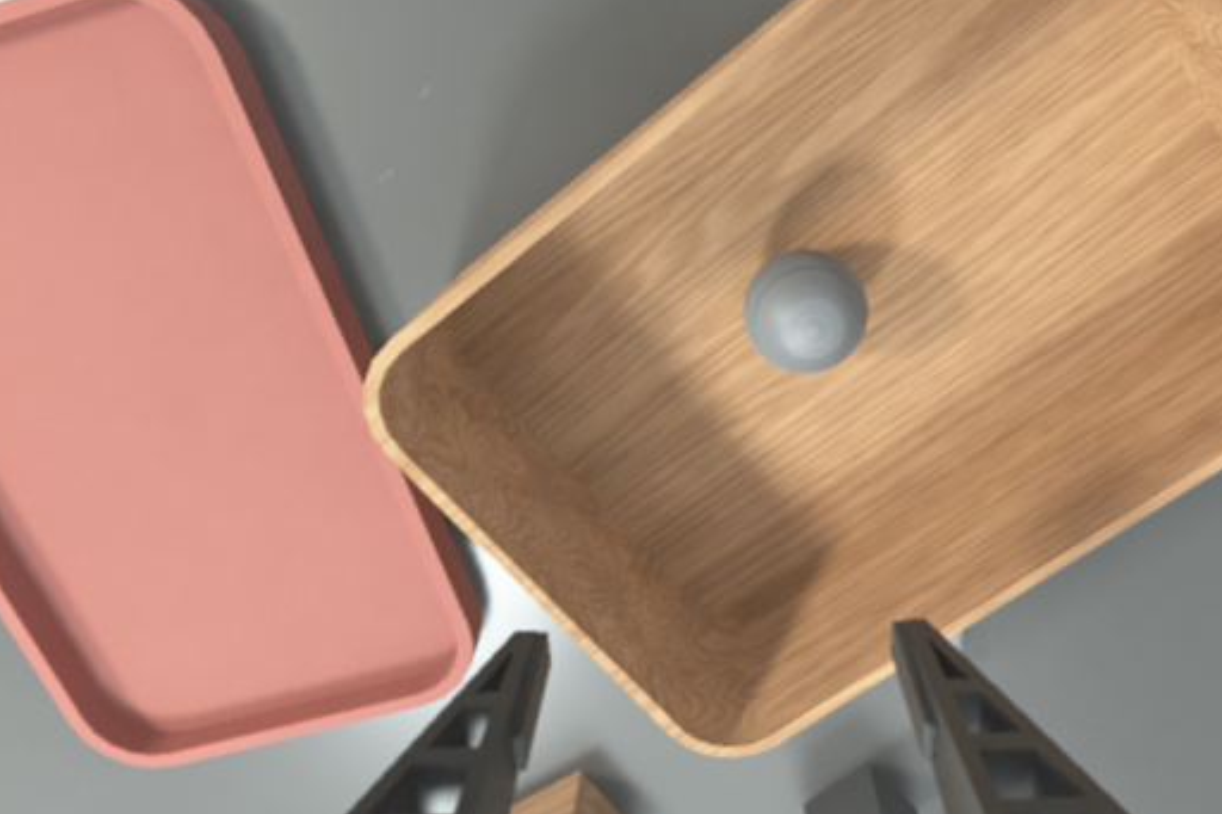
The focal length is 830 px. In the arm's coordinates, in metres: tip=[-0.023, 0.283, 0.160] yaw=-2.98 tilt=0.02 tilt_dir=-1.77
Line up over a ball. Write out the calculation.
Ball: pixel (805, 311)
Going straight down, the gripper lands at: (709, 374)
Gap right in the image: about 0.030 m
Gap up in the image: about 0.034 m
Image right, in the arm's axes = (cos(yaw), sin(yaw)) = (cos(-2.98), sin(-2.98)) = (-0.987, -0.161)
Image up, in the arm's axes = (-sin(yaw), cos(yaw)) = (0.161, -0.987)
Move = gap right * image right + gap up * image up = 0.030 * (-0.987, -0.161) + 0.034 * (0.161, -0.987) = (-0.024, -0.038) m
Goal = tip + move = (-0.023, 0.283) + (-0.024, -0.038) = (-0.047, 0.245) m
Length of the move = sqrt((-0.024)^2 + (-0.038)^2) = 0.045 m
Lined up to begin with (within 0.02 m)? 0.045 >= 0.02, so no
